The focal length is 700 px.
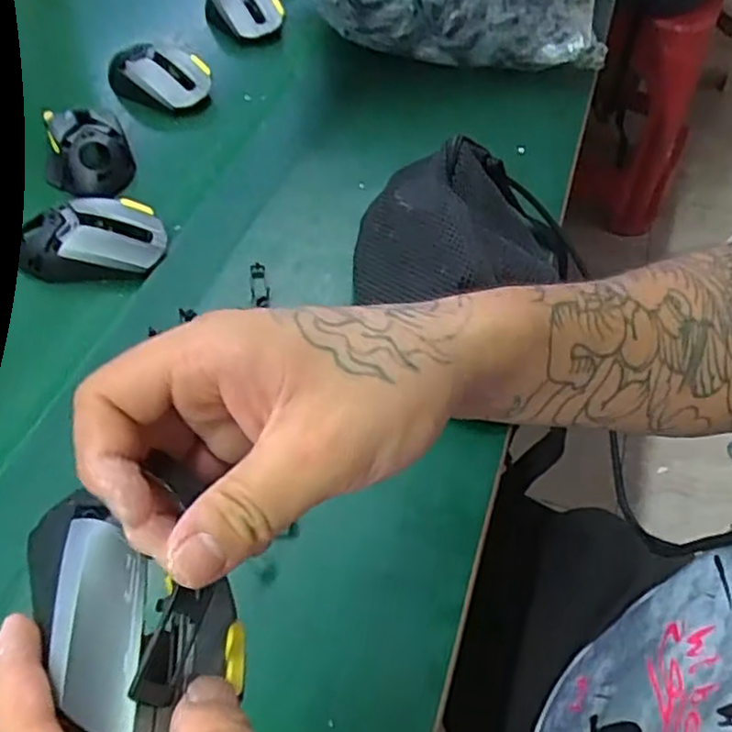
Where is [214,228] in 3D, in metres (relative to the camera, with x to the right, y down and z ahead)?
(-0.126, -0.114, 0.577)

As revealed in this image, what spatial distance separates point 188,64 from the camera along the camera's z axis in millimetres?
660

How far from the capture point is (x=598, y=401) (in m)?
0.31

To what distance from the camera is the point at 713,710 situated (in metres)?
0.26

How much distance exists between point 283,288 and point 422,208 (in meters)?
0.12

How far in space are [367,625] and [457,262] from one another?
0.24 meters

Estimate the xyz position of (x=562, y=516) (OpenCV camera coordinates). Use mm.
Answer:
(165, 127, 584)

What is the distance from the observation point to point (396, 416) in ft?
0.74

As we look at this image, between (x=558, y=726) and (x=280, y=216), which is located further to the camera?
(x=280, y=216)

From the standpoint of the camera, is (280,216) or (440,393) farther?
(280,216)

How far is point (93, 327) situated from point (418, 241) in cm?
25.3

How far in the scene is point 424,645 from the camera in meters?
0.40

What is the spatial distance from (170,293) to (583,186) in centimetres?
113.1

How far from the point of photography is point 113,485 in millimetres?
212

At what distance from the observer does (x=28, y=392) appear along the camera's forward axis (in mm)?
486

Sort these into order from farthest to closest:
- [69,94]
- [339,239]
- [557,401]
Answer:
1. [69,94]
2. [339,239]
3. [557,401]

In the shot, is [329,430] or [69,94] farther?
[69,94]

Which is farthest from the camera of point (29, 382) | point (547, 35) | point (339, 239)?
point (547, 35)

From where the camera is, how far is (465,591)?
425 millimetres

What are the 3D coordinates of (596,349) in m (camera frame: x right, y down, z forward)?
(0.096, -0.007, 0.289)

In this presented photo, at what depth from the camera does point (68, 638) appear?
0.22m

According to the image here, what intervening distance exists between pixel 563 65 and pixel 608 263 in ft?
3.50

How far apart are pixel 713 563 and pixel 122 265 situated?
0.44 m
